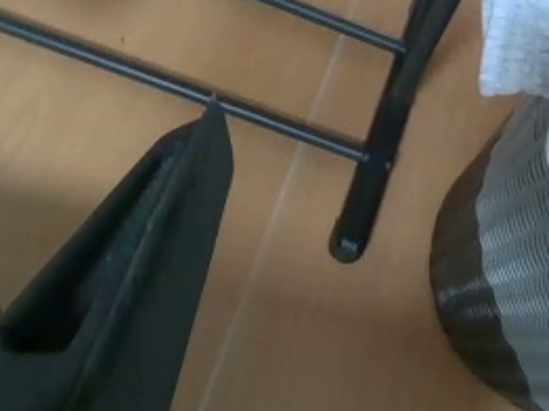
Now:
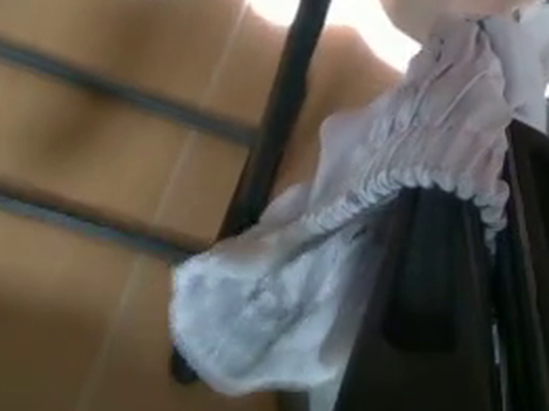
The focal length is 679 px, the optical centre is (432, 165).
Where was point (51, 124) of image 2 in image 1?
[213, 34]
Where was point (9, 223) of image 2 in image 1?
[180, 121]
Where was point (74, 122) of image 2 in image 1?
[233, 33]
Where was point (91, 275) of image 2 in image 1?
[254, 170]
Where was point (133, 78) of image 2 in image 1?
out of view
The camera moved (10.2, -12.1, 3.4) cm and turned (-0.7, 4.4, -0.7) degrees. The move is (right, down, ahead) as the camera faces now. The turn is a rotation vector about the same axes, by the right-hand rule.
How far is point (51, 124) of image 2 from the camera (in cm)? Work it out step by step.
Same point in image 1: (213, 34)
Lens distortion: small
Without the rotation = (213, 34) rotated by (0.7, -4.4, 0.7) degrees = (155, 18)
Disparity in y = 18 - 124 = -106 px
Pixels from centre = 18 - 165 = -147 px
Depth = (focal length × move down - pixels from centre × move ahead) / disparity = (679 × (-12.1) - (-147) × 3.4) / (-106) = (-8215.9 - (-499.8)) / (-106) = -7716.1 / (-106) = 72.8 cm
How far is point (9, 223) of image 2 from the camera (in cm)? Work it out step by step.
Same point in image 1: (180, 121)
Lens distortion: too large to triangulate
Depth by eye ≈ 69.1 cm
